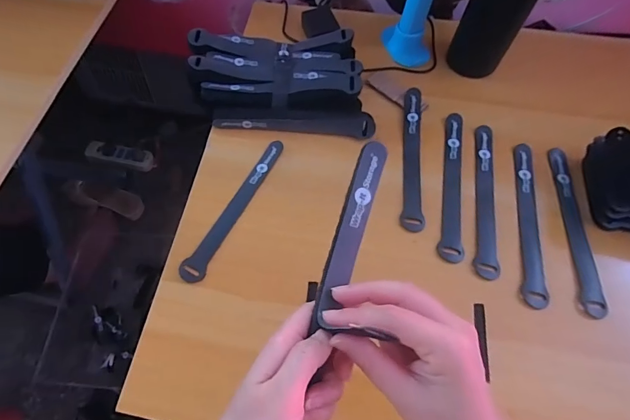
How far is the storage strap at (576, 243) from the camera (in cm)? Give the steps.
Opposite edges: (550, 149), (597, 319)
True size: about 18.7 cm
Size in pixels = sqrt((597 - 550)^2 + (319 - 149)^2) = 176 px
Focal length: about 390 px
Distance from the camera = focal length * true size / size in pixels = 390 * 18.7 / 176 = 41.4 cm
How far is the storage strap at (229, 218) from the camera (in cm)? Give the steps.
Opposite edges: (272, 141), (185, 282)
True size: about 18.6 cm
Size in pixels = sqrt((272 - 185)^2 + (282 - 141)^2) = 166 px
Distance from the camera = focal length * true size / size in pixels = 390 * 18.6 / 166 = 43.7 cm
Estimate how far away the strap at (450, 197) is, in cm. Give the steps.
Opposite edges: (448, 115), (451, 263)
True size: about 16.9 cm
Size in pixels = sqrt((451 - 448)^2 + (263 - 115)^2) = 148 px
Distance from the camera = focal length * true size / size in pixels = 390 * 16.9 / 148 = 44.5 cm
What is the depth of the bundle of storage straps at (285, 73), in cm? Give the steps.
Opposite edges: (188, 69), (361, 69)
True size: about 22.8 cm
Size in pixels = 361 - 188 = 173 px
Distance from the camera = focal length * true size / size in pixels = 390 * 22.8 / 173 = 51.4 cm
